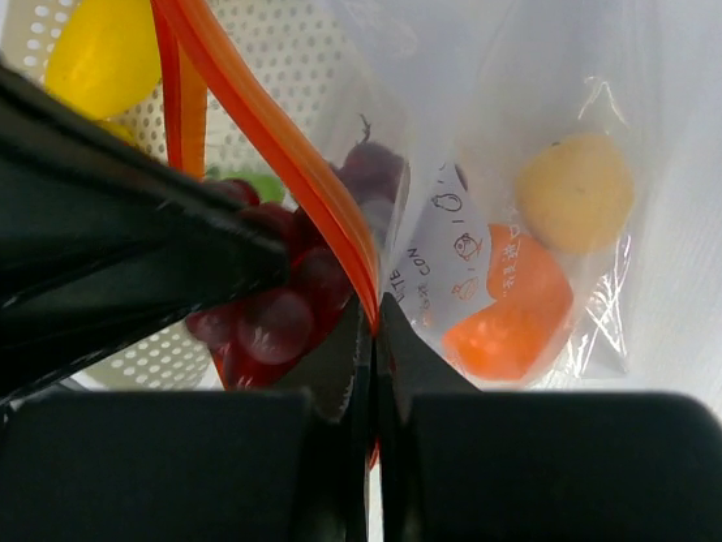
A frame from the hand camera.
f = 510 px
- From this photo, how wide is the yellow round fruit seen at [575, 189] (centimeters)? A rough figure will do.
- Around 6 centimeters across.
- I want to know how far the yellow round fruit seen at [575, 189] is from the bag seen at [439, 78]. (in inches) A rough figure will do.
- Close to 4 inches.
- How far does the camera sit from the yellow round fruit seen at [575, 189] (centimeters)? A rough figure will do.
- Looks like 29 centimeters.
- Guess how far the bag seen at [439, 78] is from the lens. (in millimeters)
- I'd say 305 millimeters.
